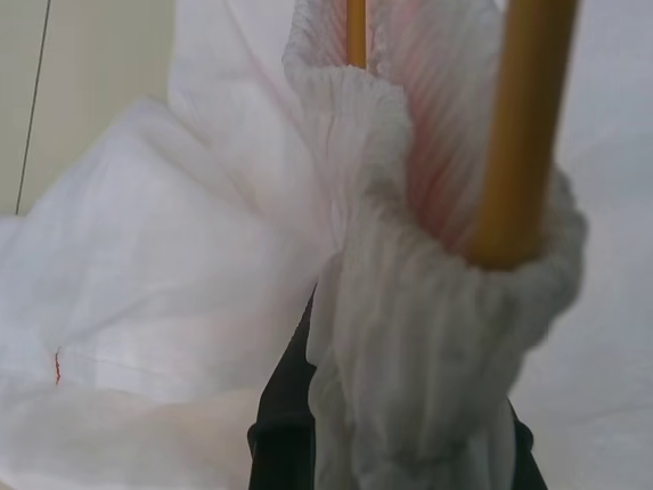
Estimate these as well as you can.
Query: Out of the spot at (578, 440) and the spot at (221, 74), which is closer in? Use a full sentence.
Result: Between the spot at (578, 440) and the spot at (221, 74), the one closer to the camera is the spot at (578, 440).
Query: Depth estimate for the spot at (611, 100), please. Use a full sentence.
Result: Seen from the camera, the spot at (611, 100) lies at a depth of 146 mm.
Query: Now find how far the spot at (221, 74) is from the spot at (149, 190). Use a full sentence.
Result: Going straight from the spot at (149, 190) to the spot at (221, 74) covers 57 mm.
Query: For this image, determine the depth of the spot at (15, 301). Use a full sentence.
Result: From where the picture was taken, the spot at (15, 301) is about 200 mm away.
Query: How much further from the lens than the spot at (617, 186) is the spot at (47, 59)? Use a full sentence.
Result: The spot at (47, 59) is more remote from the camera than the spot at (617, 186) by 92 mm.
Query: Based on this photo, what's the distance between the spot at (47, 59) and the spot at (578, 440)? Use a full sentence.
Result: The spot at (47, 59) and the spot at (578, 440) sit about 285 mm from each other.
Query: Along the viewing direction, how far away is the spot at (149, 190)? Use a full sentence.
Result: The depth of the spot at (149, 190) is 175 mm.
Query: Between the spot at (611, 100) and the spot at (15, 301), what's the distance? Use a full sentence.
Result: A string stretched from the spot at (611, 100) to the spot at (15, 301) would measure 249 mm.
